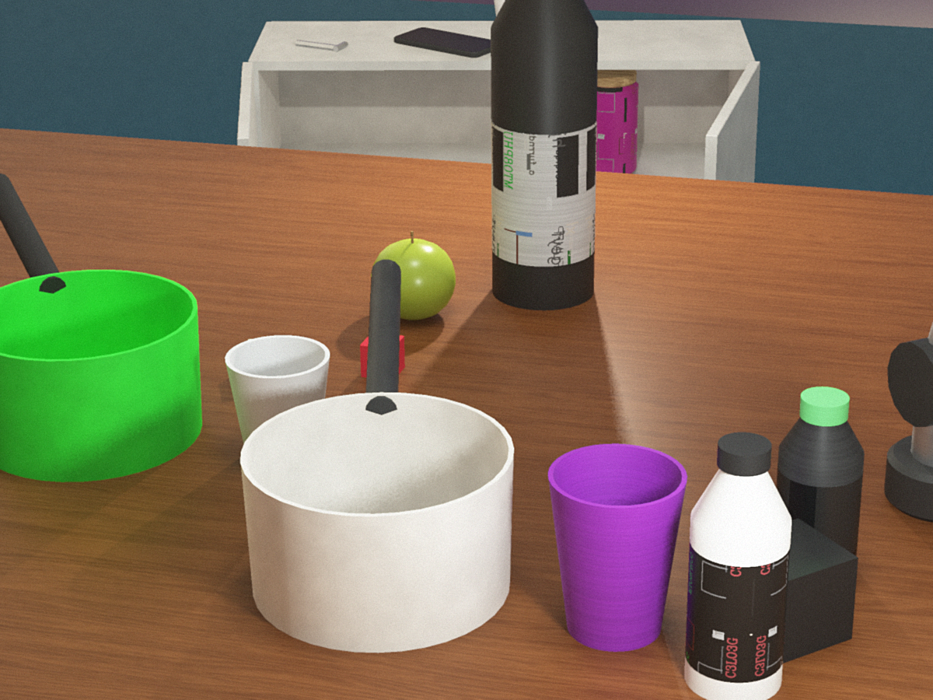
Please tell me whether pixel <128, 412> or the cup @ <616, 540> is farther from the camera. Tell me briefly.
Pixel <128, 412>, I'd say.

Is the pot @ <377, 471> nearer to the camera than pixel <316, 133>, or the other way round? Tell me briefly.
Going with the pot @ <377, 471>.

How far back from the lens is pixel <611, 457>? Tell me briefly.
It's 1.23 m away.

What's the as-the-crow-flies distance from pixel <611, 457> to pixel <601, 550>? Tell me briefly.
About 0.08 m.

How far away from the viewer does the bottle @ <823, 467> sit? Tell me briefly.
Depth: 1.24 m.

